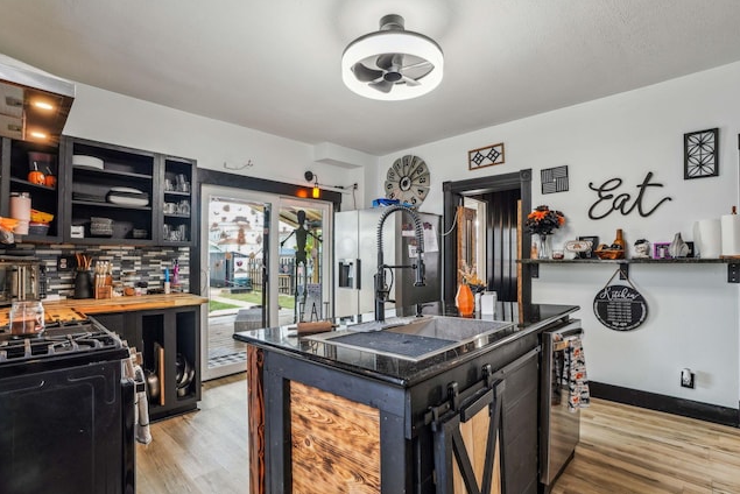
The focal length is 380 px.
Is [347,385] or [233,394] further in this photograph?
[233,394]

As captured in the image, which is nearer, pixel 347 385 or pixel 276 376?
pixel 347 385

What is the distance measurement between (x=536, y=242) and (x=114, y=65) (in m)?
3.87

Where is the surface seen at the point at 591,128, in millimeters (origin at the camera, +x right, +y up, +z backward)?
(2022, 1080, -3511)

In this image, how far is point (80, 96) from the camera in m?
3.10

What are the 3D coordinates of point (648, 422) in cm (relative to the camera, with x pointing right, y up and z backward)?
(209, -132, -290)

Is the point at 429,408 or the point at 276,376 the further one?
the point at 276,376

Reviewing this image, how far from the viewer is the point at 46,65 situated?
2803 millimetres

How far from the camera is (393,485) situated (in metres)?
1.12

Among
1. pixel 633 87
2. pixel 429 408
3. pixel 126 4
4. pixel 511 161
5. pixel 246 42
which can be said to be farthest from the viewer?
pixel 511 161

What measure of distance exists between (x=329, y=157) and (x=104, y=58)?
244 cm

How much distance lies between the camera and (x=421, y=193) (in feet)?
15.9

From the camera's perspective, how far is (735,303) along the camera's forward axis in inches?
111

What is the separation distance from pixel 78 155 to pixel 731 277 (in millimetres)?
4954

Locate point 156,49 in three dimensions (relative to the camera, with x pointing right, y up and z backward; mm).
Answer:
(-1437, 1331, -2586)

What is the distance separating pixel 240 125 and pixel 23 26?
6.26ft

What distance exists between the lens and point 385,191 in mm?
5276

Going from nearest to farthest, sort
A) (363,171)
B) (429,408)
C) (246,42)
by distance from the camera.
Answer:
(429,408)
(246,42)
(363,171)

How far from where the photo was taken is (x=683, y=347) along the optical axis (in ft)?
9.91

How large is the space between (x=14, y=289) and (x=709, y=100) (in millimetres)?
5183

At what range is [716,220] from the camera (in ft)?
9.05

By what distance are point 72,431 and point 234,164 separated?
2.97 m

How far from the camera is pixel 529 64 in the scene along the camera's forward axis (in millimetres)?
2816
